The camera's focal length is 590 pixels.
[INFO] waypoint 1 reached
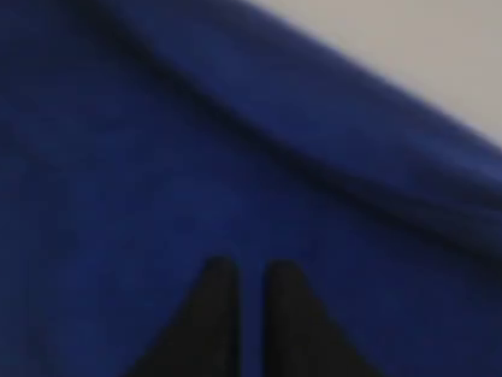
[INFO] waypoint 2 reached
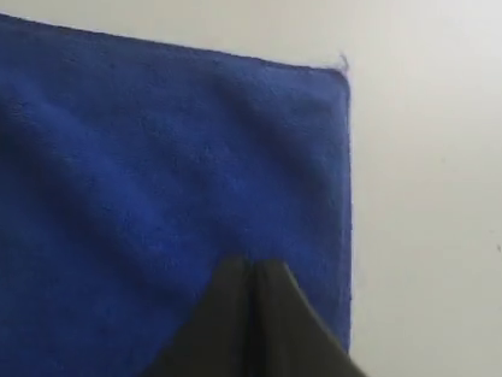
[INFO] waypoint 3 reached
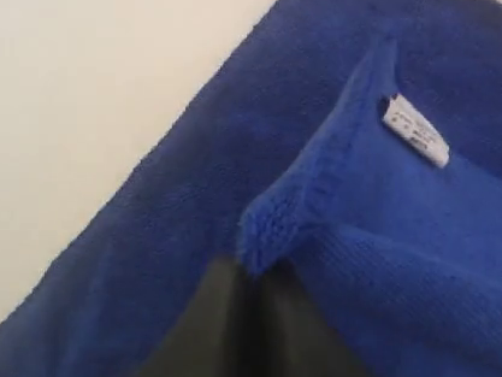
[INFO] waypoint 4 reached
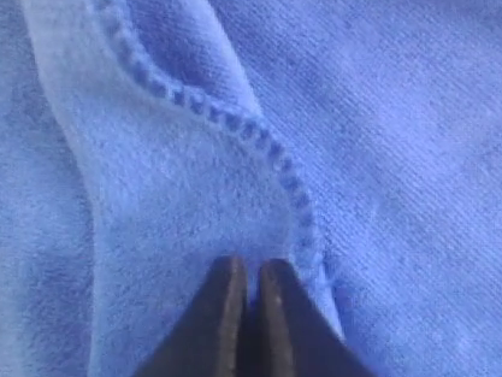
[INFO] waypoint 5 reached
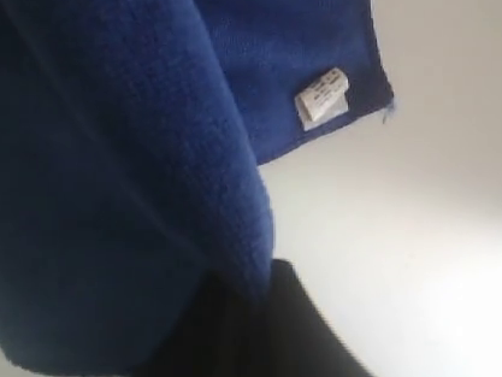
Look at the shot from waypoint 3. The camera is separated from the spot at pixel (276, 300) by 0.098 metres.
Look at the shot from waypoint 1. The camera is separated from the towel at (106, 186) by 0.246 metres.
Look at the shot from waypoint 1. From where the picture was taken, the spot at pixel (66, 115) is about 0.256 metres away.
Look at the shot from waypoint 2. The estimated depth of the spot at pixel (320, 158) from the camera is 0.301 metres.
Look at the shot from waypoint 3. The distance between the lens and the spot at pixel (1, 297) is 0.260 metres.
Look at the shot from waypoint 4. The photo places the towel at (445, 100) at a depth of 0.125 metres.
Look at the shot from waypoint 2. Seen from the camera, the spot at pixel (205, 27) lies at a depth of 0.305 metres.
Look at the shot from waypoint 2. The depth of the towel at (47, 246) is 0.263 metres.
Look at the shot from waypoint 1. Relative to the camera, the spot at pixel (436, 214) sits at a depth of 0.226 metres.
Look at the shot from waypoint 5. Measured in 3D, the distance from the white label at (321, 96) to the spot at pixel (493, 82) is 0.161 metres.
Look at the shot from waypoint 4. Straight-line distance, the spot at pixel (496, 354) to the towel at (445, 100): 0.055 metres.
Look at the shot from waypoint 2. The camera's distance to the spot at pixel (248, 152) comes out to 0.293 metres.
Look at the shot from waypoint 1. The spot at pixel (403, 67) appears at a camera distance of 0.261 metres.
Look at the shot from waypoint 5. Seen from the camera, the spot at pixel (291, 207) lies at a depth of 0.272 metres.
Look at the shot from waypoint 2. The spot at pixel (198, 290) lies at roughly 0.273 metres from the camera.
